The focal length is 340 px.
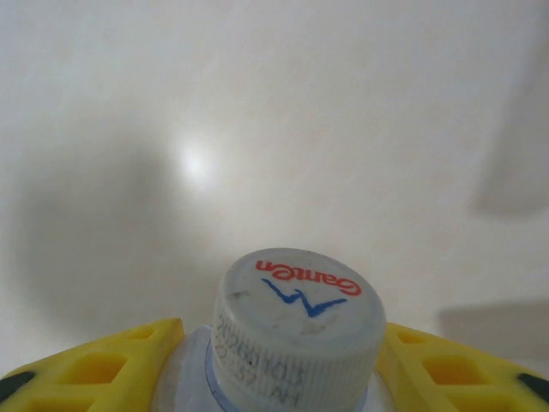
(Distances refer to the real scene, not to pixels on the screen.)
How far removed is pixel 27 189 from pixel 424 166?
505mm

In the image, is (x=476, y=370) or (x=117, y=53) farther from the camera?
(x=117, y=53)

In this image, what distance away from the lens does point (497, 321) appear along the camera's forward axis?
402 millimetres

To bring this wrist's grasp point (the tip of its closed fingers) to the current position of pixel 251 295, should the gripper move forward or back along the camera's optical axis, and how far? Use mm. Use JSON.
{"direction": "back", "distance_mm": 24}

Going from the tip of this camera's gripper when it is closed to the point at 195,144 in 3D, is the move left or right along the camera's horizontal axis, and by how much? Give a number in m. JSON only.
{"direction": "left", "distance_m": 0.091}

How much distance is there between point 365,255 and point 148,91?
31.0 cm

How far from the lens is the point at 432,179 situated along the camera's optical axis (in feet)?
1.163

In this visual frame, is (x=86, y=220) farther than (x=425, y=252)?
Yes

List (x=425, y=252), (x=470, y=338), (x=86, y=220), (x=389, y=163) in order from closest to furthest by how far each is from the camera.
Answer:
(x=389, y=163), (x=425, y=252), (x=470, y=338), (x=86, y=220)

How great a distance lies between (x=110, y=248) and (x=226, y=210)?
0.609ft

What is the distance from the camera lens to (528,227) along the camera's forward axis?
14.01 inches

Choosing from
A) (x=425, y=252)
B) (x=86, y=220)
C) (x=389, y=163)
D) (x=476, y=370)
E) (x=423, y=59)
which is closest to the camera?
(x=476, y=370)

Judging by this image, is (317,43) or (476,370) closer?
(476,370)

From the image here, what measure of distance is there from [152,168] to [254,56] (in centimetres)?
17.8

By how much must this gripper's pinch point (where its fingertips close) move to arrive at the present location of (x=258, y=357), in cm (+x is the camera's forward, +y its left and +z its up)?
(-3.2, 0.3, 0.9)

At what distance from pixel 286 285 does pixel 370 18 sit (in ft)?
1.043

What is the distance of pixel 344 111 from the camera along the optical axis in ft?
1.126

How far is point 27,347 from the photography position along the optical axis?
1.912 ft

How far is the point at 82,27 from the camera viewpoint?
361mm

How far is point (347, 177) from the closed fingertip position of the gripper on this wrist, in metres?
0.295

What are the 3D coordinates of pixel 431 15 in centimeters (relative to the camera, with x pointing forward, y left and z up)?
(30.2, -14.2, 17.4)

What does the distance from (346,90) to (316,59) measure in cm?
4.2

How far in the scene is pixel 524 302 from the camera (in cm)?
38.7

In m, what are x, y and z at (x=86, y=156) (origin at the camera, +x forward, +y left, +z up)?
(0.418, 0.234, 0.065)

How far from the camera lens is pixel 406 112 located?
1.095 feet

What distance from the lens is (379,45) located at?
31.8 cm

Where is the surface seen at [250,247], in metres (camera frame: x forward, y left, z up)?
(0.423, 0.029, -0.048)
